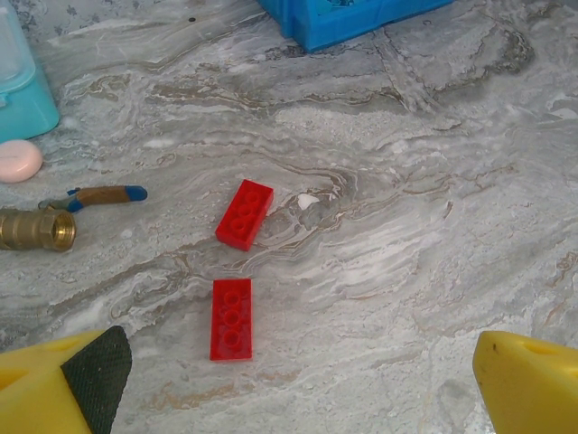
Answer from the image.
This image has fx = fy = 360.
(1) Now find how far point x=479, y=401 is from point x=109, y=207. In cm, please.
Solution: 37.6 centimeters.
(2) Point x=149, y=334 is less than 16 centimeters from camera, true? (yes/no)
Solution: No.
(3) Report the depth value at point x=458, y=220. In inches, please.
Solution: 14.3 inches.
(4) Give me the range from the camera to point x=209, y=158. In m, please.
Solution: 0.389 meters.
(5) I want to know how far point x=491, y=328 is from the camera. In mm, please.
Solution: 311 millimeters.
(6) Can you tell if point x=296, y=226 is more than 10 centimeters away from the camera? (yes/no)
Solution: Yes.
